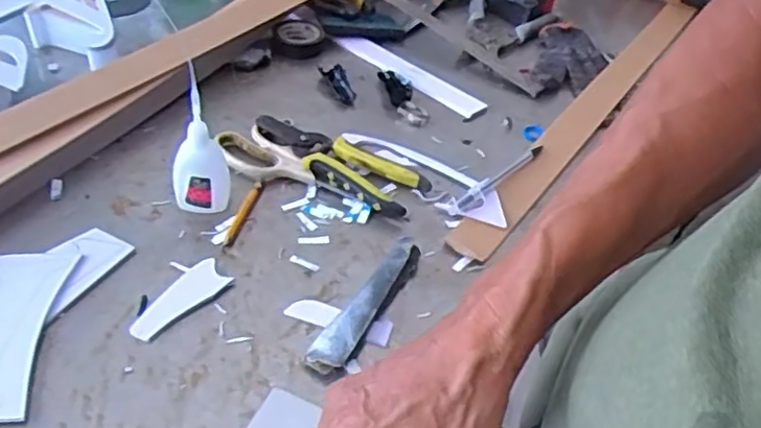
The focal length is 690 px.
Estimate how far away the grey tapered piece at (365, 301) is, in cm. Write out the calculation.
Edge pixels: (418, 246), (313, 371)
Actual size across the view ~ 12.0 cm
Size in pixels = sqrt((418 - 313)**2 + (371 - 246)**2) = 163 px
Depth = focal length * actual size / size in pixels = 690 * 12.0 / 163 = 50.8 cm
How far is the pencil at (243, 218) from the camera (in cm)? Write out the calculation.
Edge pixels: (260, 181), (224, 248)
Actual size across the view ~ 6.3 cm
Size in pixels = sqrt((260 - 224)**2 + (248 - 181)**2) = 76 px
Depth = focal length * actual size / size in pixels = 690 * 6.3 / 76 = 57.2 cm
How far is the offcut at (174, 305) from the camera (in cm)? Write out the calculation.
Edge pixels: (133, 336), (217, 270)
Actual size across the view ~ 7.8 cm
Size in pixels = sqrt((217 - 133)**2 + (336 - 270)**2) = 107 px
Depth = focal length * actual size / size in pixels = 690 * 7.8 / 107 = 50.3 cm
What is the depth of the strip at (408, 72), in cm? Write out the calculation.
Edge pixels: (341, 38), (479, 113)
Actual size across the view ~ 17.5 cm
Size in pixels = sqrt((479 - 341)**2 + (113 - 38)**2) = 157 px
Depth = focal length * actual size / size in pixels = 690 * 17.5 / 157 = 76.9 cm
